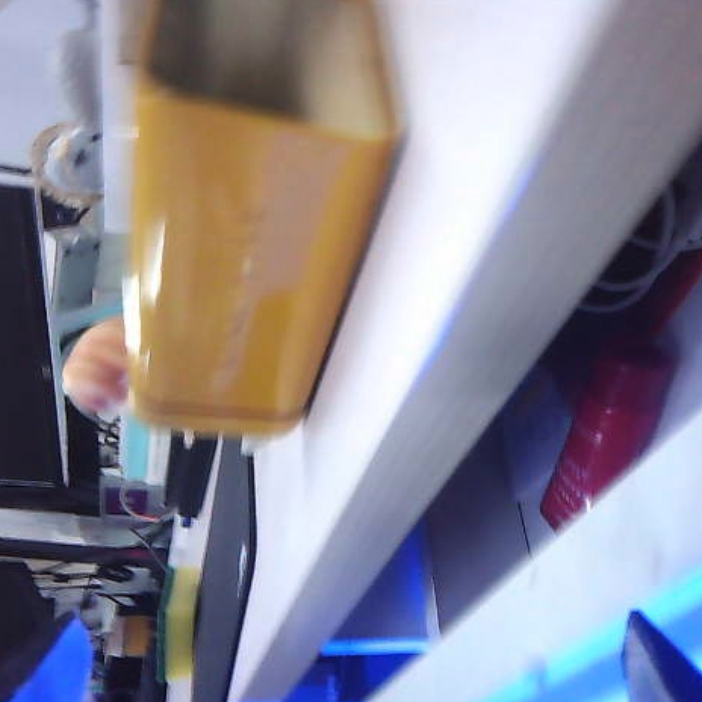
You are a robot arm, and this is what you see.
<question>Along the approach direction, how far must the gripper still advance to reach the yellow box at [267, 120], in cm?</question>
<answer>Roughly 8.3 centimeters ahead of the tips.</answer>
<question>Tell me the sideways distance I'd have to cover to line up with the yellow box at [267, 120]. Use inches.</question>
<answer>0.9 inches to the left or so.</answer>
